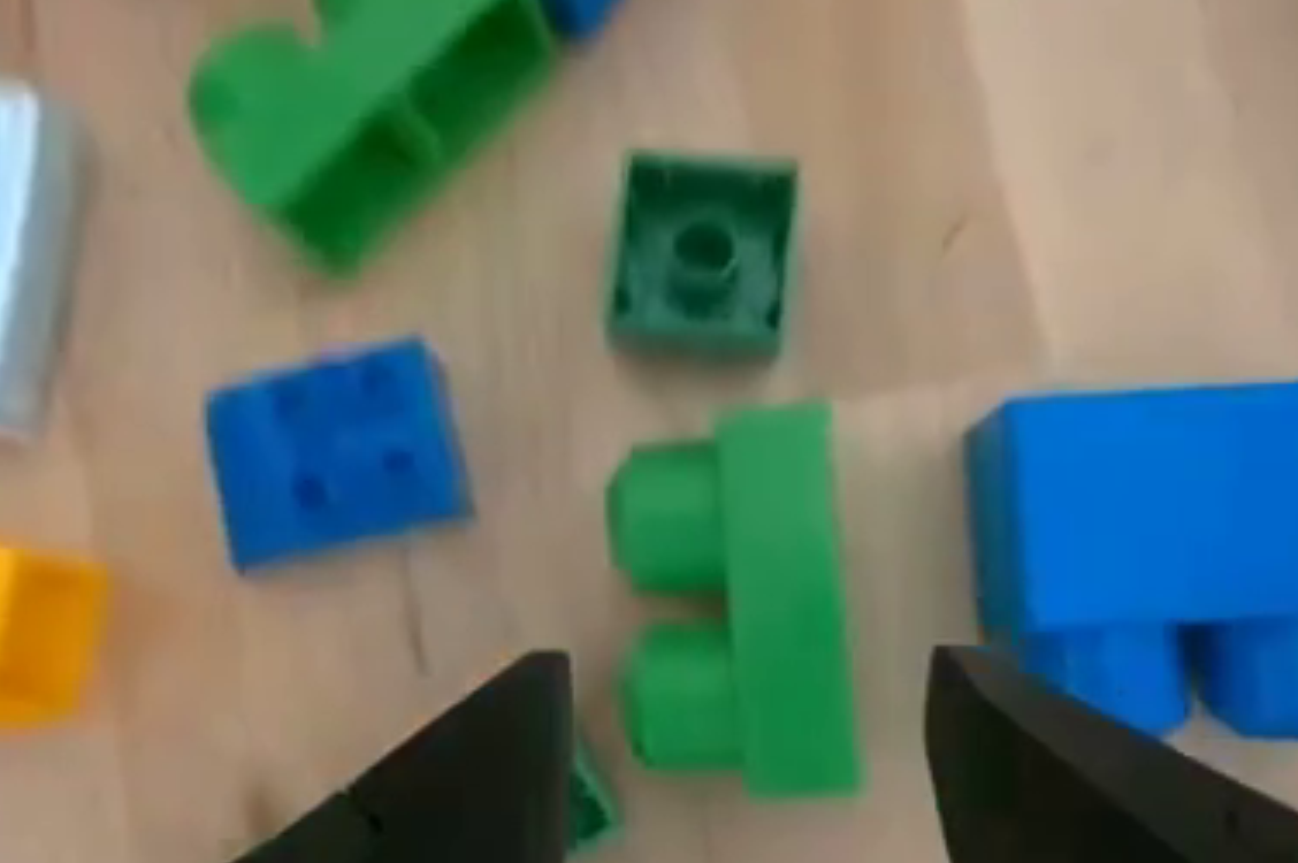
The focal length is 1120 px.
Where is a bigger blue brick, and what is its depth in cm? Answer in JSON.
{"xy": [1203, 550], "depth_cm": 17.1}
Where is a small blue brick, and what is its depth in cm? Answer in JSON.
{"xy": [329, 447], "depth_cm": 19.5}
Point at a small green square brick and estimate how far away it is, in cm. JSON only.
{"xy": [702, 246], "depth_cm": 19.5}
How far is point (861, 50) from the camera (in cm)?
21.9
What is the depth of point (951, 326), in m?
0.211
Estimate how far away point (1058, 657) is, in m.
0.179
